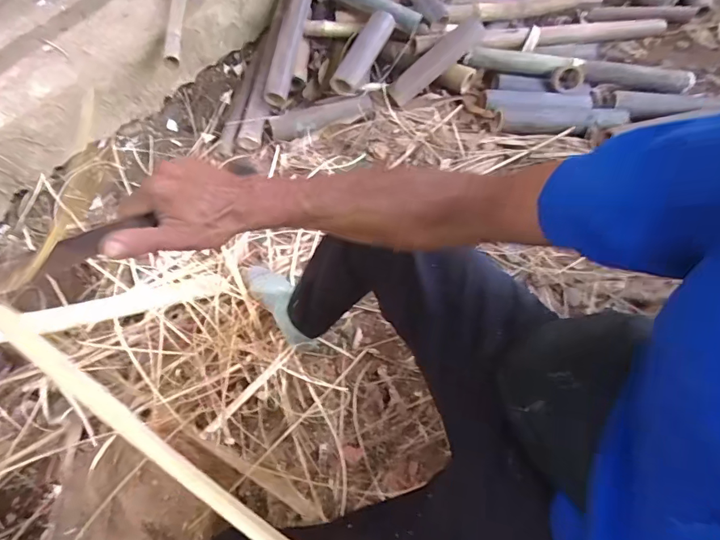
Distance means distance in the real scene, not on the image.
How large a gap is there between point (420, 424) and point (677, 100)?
1.26m

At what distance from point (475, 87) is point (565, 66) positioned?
26.8cm

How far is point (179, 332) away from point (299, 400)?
0.30m

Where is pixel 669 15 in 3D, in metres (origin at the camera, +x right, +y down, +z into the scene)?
(1.094, -0.927, 1.711)

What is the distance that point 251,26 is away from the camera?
1387 mm

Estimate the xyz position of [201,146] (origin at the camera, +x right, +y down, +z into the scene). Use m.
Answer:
(-0.495, -0.384, 1.285)

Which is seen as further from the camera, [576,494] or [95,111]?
[95,111]

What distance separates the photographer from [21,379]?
2.983ft

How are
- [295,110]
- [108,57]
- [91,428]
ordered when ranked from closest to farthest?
[91,428], [108,57], [295,110]

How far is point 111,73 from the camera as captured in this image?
3.630ft

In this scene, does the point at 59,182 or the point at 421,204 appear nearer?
the point at 421,204

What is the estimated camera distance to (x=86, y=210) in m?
1.13

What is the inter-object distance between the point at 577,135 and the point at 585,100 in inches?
5.77

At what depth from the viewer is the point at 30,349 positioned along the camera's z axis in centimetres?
25.7

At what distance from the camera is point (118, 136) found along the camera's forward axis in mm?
1194

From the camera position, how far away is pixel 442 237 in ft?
1.44

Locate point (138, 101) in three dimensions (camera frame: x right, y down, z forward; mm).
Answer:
(-672, -510, 1214)

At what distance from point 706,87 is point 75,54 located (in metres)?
1.89

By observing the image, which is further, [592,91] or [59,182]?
[592,91]

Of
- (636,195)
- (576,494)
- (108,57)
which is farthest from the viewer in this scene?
(108,57)

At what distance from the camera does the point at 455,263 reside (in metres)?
0.60

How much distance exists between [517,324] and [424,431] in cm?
48.4

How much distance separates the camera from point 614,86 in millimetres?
1445
